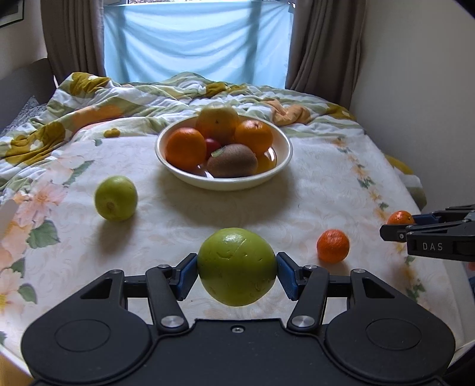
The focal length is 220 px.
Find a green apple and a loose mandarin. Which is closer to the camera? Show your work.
Green apple: at (237, 265), depth: about 12.1 cm
Loose mandarin: at (332, 246), depth: about 20.2 cm
Depths: 12.1 < 20.2
Closer: green apple
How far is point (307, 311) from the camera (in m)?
0.07
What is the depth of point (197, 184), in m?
0.26
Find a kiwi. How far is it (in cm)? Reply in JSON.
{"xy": [233, 160], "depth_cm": 25.8}
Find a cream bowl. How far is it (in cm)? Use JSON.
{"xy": [283, 148], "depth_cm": 31.3}
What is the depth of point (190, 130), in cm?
27.2
